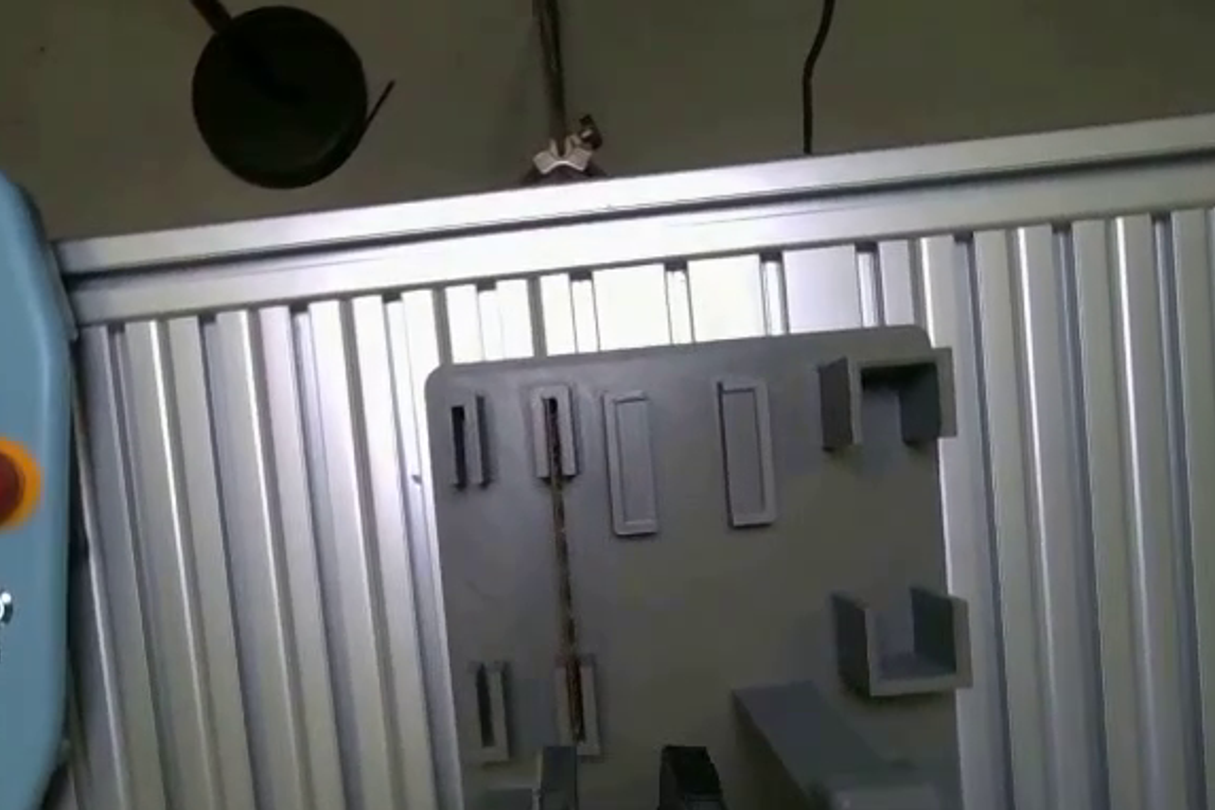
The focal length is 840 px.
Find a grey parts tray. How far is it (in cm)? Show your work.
Position in the image: (745, 520)
Edge pixels: (446, 618), (945, 584)
Apparent span = sqrt((945 - 446)**2 + (618 - 584)**2) = 500 px
Physical span ~ 20.6 cm
Depth = focal length * physical span / apparent span = 840 * 20.6 / 500 = 34.6 cm
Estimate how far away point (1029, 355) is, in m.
0.342
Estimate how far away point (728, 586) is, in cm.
34.3
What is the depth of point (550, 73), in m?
1.106
